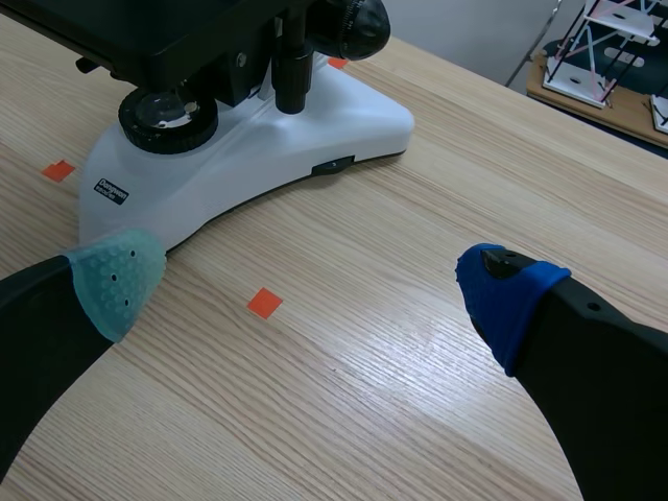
Q1. Compute the norm of the vector from the spot at 252,397 to the spot at 482,51. Measure in m. Use a full sentence.
A1. The distance separating the spot at 252,397 and the spot at 482,51 is roughly 1.38 m.

Q2. What's the distance from my viewpoint to the spot at 482,51? Measure in m. Tell me briefly.
A2. The scene depth at the spot at 482,51 is 1.31 m.

Q3. Which one's further back, the spot at 583,376 or the spot at 289,243? Use a full sentence.
A3. In terms of distance to the camera, between the spot at 583,376 and the spot at 289,243 the larger belongs to the spot at 289,243.

Q4. Depth estimate for the spot at 311,33, please. Measure in m. Use a full sentence.
A4. Measured from the camera, the spot at 311,33 is 0.26 m away.

Q5. Where along the depth axis is the spot at 433,45, counting from the camera? Measure in m. Use a full sentence.
A5. The spot at 433,45 appears at a camera distance of 1.34 m.

Q6. Report the depth value at the spot at 252,397. Measure in m. Use a full sentence.
A6. Seen from the camera, the spot at 252,397 lies at a depth of 0.27 m.

Q7. Is the spot at 485,230 less than 0.8 m away from where the picture was taken?
A7. yes

Q8. Let me check the distance from the spot at 583,376 to the spot at 289,243. Measure in m. Use a full sentence.
A8. The distance separating the spot at 583,376 and the spot at 289,243 is roughly 0.28 m.

